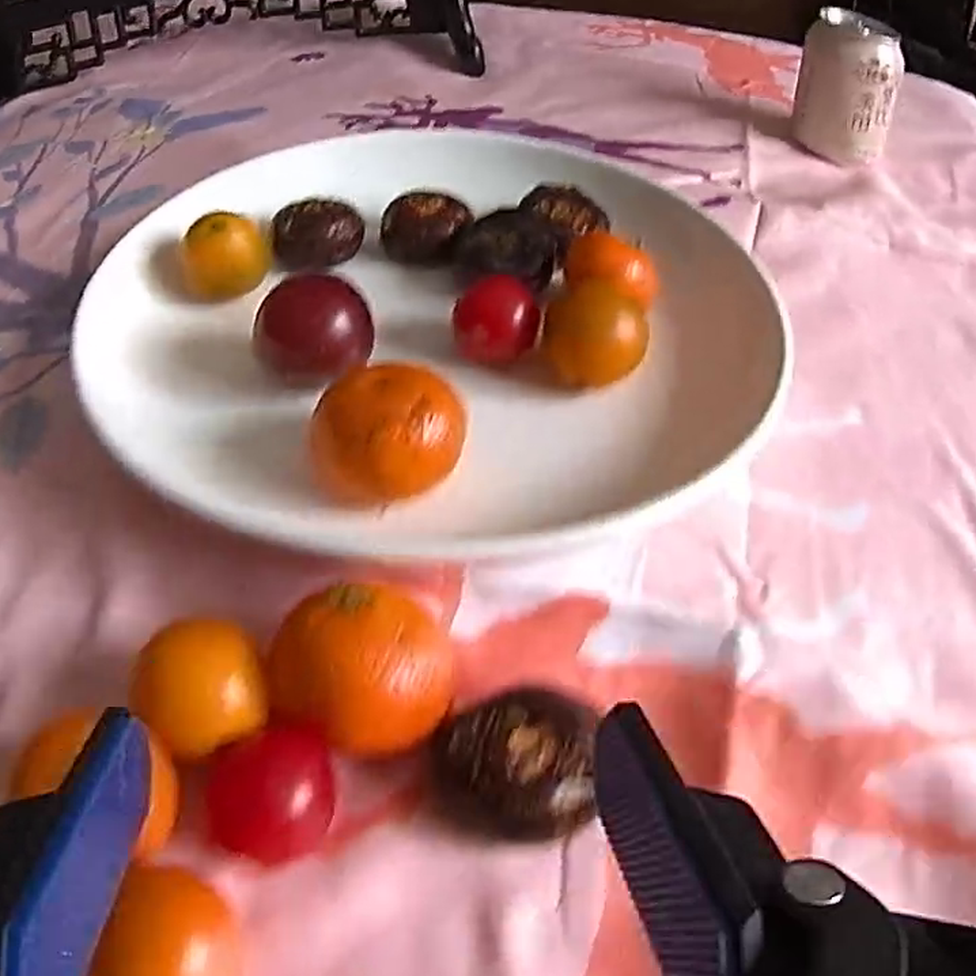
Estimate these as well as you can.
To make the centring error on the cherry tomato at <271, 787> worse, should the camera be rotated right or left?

right

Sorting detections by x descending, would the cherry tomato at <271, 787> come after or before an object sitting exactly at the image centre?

after

